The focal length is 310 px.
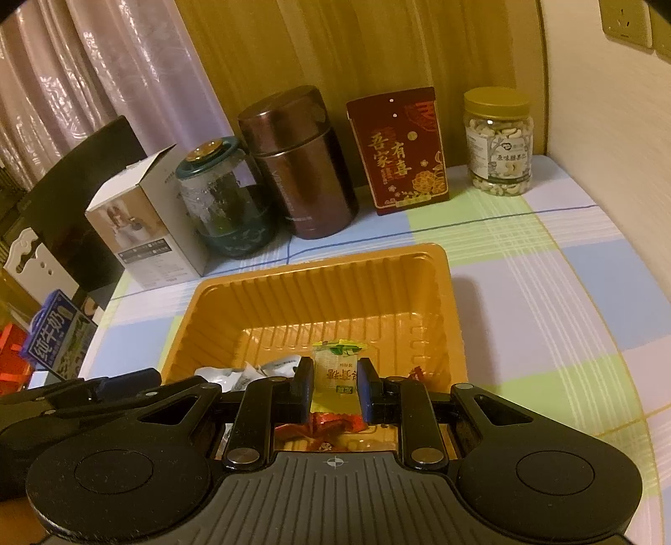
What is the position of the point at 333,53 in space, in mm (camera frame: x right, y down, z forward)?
(-6, -317, 332)

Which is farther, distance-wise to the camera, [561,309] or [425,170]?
[425,170]

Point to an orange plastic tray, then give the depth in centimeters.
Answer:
[235, 302], 33.9 centimeters

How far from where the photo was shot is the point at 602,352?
21.2cm

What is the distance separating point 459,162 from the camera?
1.500 ft

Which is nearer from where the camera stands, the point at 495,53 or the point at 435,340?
the point at 435,340

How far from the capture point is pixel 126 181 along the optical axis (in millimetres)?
346

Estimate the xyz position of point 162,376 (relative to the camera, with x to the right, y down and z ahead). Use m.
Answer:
(-0.171, 0.085, 0.266)

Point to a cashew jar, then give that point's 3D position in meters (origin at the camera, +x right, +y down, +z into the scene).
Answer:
[499, 141], at (0.207, -0.190, 0.329)

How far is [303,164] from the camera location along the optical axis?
1.189 feet

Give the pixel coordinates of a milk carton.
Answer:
(57, 336)

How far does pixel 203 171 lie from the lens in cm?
35.0

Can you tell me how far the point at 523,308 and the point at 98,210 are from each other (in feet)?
1.804

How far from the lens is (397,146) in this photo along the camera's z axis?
0.350m

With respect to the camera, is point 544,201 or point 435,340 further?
point 544,201

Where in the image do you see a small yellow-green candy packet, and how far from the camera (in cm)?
(338, 369), 13.8 cm

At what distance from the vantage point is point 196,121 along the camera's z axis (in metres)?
1.121

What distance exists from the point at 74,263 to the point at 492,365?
1009 mm

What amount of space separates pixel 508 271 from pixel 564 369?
5.01 inches

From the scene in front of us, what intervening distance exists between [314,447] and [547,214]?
1.290 feet

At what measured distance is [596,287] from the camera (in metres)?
0.255
